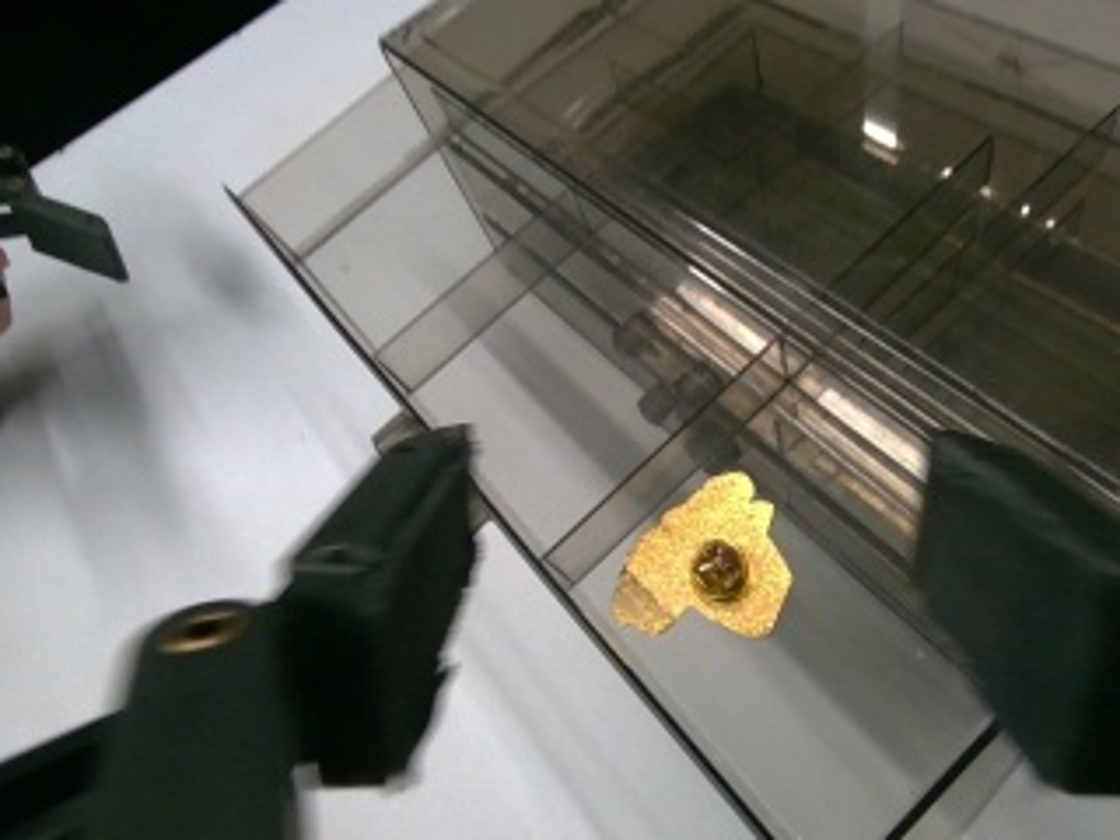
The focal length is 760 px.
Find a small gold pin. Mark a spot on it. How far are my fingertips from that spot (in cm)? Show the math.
Where the fingertips would meet: pixel (678, 464), depth ≈ 11.2 cm
Small gold pin: pixel (705, 565), depth ≈ 15.1 cm
Forward = object depth - fingertip depth = 15.1 - 11.2 = 3.9 cm
Right of the fingertips ≈ 0.8 cm
Down from the fingertips ≈ 2.2 cm
Straight-line distance = √(forward² + right² + down²) = √(3.9² + 0.8² + 2.2²) = 4.5 cm
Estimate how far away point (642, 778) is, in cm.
20.2
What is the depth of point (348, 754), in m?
0.070
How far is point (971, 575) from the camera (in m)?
0.084
